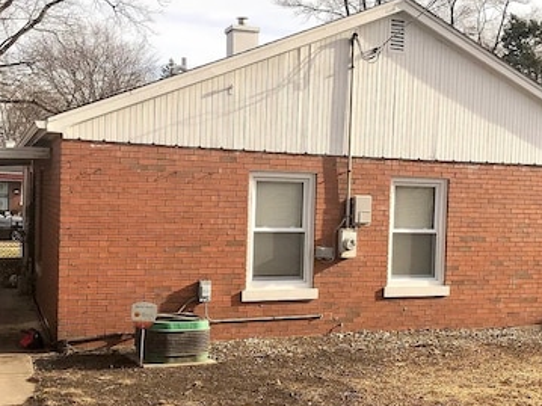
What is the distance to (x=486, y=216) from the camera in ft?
37.3

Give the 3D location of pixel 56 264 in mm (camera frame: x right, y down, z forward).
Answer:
(-2705, 791, 9927)

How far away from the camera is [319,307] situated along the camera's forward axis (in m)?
10.6

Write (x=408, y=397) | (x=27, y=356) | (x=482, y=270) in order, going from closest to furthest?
1. (x=408, y=397)
2. (x=27, y=356)
3. (x=482, y=270)

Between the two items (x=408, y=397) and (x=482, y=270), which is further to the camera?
(x=482, y=270)

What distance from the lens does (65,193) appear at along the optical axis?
9477mm

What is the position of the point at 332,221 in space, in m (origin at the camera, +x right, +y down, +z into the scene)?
(0.87, 0.25, 10.61)

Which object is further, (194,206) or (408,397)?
(194,206)

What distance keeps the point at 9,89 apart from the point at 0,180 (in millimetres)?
16455

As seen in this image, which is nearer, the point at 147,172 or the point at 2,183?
the point at 147,172

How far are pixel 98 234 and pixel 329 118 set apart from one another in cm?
345

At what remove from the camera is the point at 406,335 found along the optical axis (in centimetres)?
1083

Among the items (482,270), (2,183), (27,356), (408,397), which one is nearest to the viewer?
(408,397)

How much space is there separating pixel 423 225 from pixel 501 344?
208cm

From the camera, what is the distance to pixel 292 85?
1041 centimetres

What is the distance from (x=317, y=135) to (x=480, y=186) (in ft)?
8.97

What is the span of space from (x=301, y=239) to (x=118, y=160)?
8.87 feet

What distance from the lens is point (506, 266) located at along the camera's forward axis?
37.8 ft

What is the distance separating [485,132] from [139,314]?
19.0ft

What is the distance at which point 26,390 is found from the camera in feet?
26.5

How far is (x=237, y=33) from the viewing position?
1184 centimetres

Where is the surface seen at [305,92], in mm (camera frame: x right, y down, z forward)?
(482, -1504, 10478)

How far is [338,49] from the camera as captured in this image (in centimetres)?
1064
